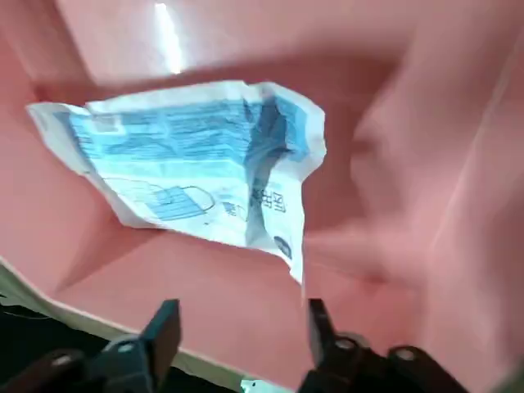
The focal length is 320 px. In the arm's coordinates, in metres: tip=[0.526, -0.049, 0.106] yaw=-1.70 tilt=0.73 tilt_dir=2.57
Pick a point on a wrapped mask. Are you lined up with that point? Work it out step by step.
Wrapped mask: at (196, 172)
Going straight down, the gripper lands at: (282, 226)
Offset right in the picture ≈ -0.063 m
Offset up in the picture ≈ 0.016 m
Picture right, in the arm's axes = (cos(yaw), sin(yaw)) = (cos(-1.70), sin(-1.70)) = (-0.129, -0.992)
Picture up, in the arm's axes = (-sin(yaw), cos(yaw)) = (0.992, -0.129)
Move = offset right × picture right + offset up × picture up = -0.063 × (-0.129, -0.992) + 0.016 × (0.992, -0.129) = (0.024, 0.060) m
Goal = tip + move = (0.526, -0.049) + (0.024, 0.060) = (0.550, 0.011) m
Length of the move = √(0.024² + 0.060²) = 0.065 m
Lined up (within 0.02 m)? 0.065 ≥ 0.02, so no
